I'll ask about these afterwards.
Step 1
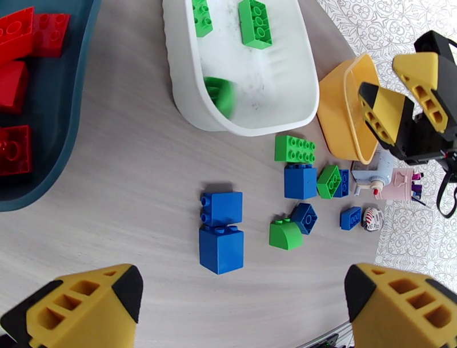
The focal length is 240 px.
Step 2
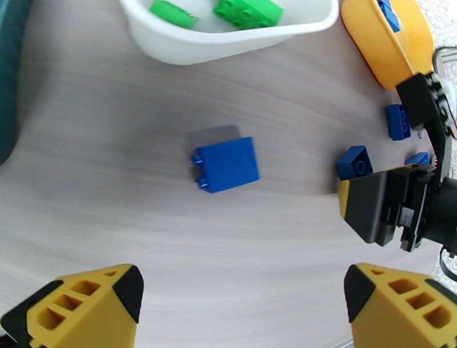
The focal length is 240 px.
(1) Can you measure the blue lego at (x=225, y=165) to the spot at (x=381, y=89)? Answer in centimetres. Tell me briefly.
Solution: About 26.7 centimetres, straight-line.
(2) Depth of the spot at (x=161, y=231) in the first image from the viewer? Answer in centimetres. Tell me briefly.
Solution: 20.6 centimetres.
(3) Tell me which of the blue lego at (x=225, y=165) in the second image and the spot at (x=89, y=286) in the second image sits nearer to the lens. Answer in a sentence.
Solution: The spot at (x=89, y=286) in the second image is the nearer one.
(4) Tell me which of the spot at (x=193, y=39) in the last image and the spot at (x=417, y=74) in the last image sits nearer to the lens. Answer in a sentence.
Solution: The spot at (x=193, y=39) in the last image is nearer.
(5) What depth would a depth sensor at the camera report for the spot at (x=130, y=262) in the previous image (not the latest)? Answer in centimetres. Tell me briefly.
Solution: Looks like 18.4 centimetres.
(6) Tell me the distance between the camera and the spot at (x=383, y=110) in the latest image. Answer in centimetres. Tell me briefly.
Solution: Roughly 27.7 centimetres from the viewpoint.
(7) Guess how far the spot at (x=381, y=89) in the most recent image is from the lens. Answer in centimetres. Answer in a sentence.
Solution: The camera is 27.8 centimetres from the spot at (x=381, y=89) in the most recent image.
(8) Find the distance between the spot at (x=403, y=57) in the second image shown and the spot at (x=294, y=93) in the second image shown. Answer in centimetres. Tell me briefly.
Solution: Somewhere around 14.5 centimetres.
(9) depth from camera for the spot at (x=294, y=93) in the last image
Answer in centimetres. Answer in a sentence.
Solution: It's 20.6 centimetres away.
